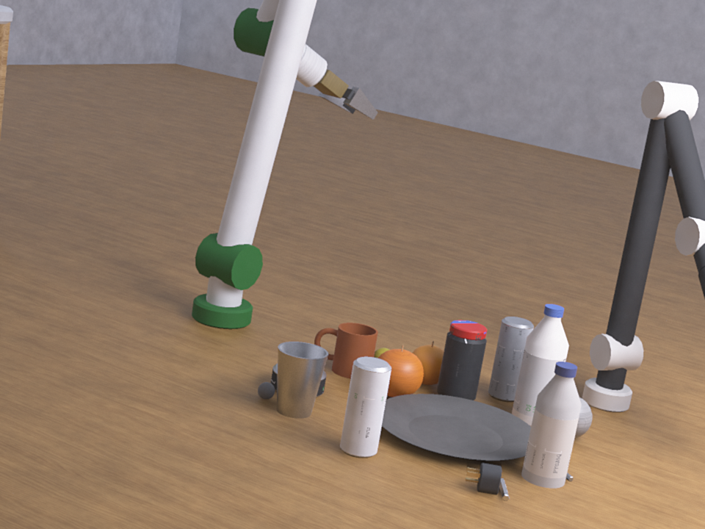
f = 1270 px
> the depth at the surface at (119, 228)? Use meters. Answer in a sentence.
The surface at (119, 228) appears at a camera distance of 2.81 metres.
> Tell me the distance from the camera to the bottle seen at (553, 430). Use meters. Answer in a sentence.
The distance between the camera and the bottle seen at (553, 430) comes out to 1.75 metres.
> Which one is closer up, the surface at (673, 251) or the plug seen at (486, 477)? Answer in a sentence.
From the camera's viewpoint, the closer of the surface at (673, 251) and the plug seen at (486, 477) is the plug seen at (486, 477).
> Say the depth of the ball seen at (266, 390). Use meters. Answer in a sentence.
Measured from the camera, the ball seen at (266, 390) is 1.91 metres away.
